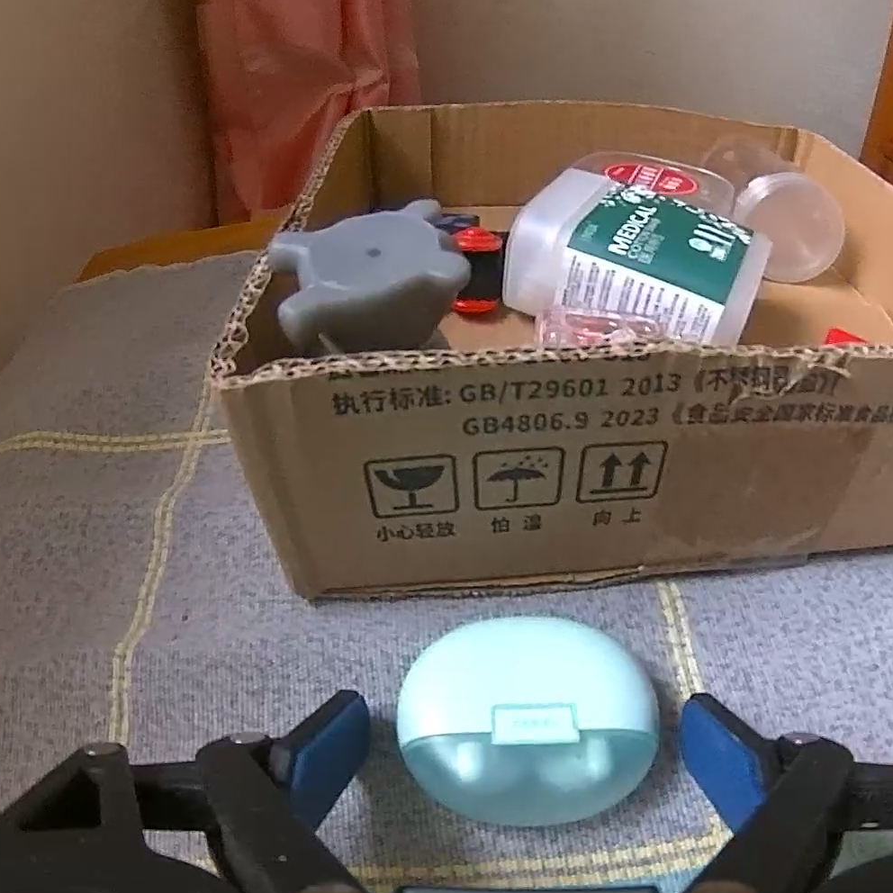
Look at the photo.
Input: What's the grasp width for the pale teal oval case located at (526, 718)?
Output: Close to 5.7 cm.
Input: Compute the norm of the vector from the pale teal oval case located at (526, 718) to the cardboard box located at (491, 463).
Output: I get 5.6 cm.
